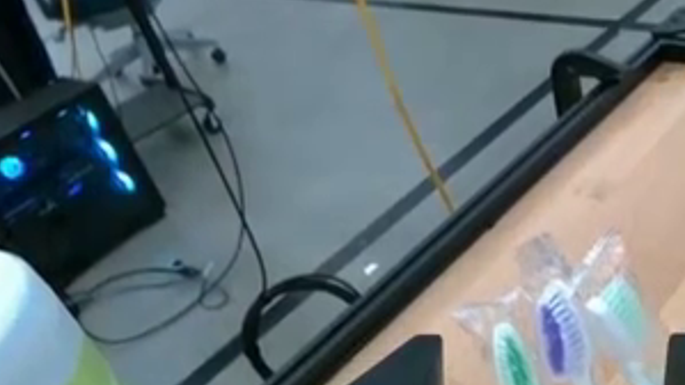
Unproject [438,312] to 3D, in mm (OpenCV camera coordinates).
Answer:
(66, 82, 499)

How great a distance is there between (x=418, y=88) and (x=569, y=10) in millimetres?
766

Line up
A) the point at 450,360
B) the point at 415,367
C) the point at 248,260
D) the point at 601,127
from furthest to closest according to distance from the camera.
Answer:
the point at 248,260
the point at 601,127
the point at 450,360
the point at 415,367

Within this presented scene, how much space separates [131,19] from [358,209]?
1.409 meters

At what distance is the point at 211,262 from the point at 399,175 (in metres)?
0.624

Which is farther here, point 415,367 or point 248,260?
point 248,260

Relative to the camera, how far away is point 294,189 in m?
2.513

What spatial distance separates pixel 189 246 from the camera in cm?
242.3

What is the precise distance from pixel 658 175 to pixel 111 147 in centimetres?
221.0

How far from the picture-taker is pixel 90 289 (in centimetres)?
240.1

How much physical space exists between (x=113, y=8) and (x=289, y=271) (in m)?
1.444

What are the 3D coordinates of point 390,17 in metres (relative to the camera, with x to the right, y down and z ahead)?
(0.237, -0.820, 3.545)

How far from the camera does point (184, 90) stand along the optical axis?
300.8 cm

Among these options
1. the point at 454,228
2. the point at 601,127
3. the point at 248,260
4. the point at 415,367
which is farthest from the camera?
the point at 248,260

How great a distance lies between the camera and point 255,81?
3.393m

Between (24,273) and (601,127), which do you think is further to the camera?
(601,127)

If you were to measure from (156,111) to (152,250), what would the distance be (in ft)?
2.610

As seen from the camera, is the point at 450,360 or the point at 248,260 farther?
the point at 248,260

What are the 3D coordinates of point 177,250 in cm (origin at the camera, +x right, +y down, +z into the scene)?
(-49.7, 18.5, 243.1)

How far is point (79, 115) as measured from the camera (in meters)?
2.454

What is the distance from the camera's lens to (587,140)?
0.616 metres

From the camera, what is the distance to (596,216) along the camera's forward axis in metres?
0.527

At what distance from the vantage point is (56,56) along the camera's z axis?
10.836ft
